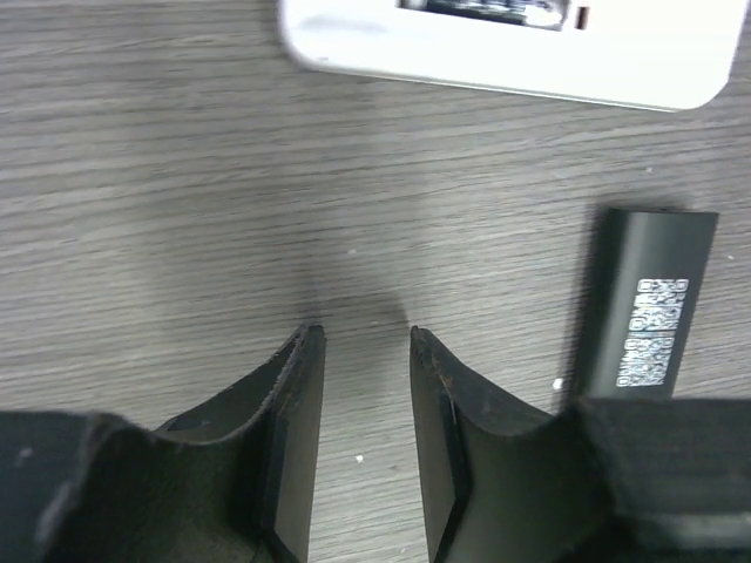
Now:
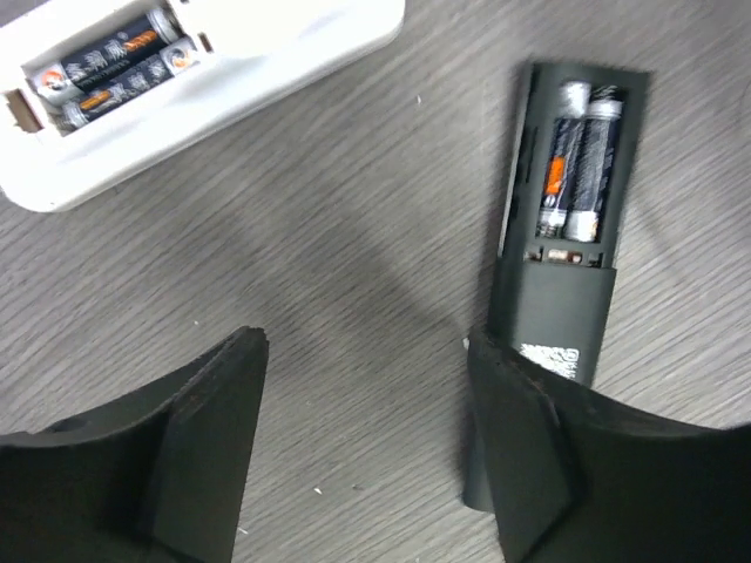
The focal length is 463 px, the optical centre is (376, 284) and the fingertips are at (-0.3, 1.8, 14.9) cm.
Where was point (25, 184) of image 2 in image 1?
[322, 26]
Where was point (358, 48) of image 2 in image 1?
[650, 104]
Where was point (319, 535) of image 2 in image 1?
[335, 499]
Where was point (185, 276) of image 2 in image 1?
[374, 201]
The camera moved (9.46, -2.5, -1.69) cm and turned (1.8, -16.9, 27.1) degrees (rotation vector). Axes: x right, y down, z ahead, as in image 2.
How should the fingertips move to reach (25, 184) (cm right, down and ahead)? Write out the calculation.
Same point in image 1: (322, 26)
Lens distortion: small
With the camera's turn undone = (322, 26) rotated by (-1.8, 16.9, -27.1) degrees = (350, 70)
Shift in x = 350 - 25 = 325 px
Pixels from centre = 350 - 376 = -26 px
Depth = (focal length * move right - pixels from centre * move ahead) / shift = (463 * 9.46 - (-26) * (-1.69)) / 325 = (4379.98 - 43.94) / 325 = 4336.04 / 325 = 13.3 cm
Right of the camera = (x - centre x) * depth / focal length = (25 - 376) * 13.3 / 463 = -10.1 cm
Down from the camera = (y - centre y) * depth / focal length = (184 - 284) * 13.3 / 463 = -2.9 cm
Offset = (right, down, depth) - fingertips = (-10.1, -2.9, 13.3) - (-0.3, 1.8, 14.9) = (-9.8, -4.7, -1.6) cm
Between the fingers? no
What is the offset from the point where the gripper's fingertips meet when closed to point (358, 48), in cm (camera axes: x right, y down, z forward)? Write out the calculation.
Same point in image 1: (650, 104)
Lens distortion: small
With the camera's turn undone = (650, 104) rotated by (-1.8, 16.9, -27.1) degrees = (718, -78)
Shift in x = 718 - 358 = 360 px
Pixels from centre = 718 - 376 = 342 px
Depth = (focal length * move right - pixels from centre * move ahead) / shift = (463 * 9.46 - 342 * (-1.69)) / 360 = (4379.98 - (-577.98)) / 360 = 4957.96 / 360 = 13.8 cm
Right of the camera = (x - centre x) * depth / focal length = (358 - 376) * 13.8 / 463 = -0.5 cm
Down from the camera = (y - centre y) * depth / focal length = (48 - 284) * 13.8 / 463 = -7.0 cm
Offset = (right, down, depth) - fingertips = (-0.5, -7.0, 13.8) - (-0.3, 1.8, 14.9) = (-0.2, -8.8, -1.1) cm
Between the fingers? no
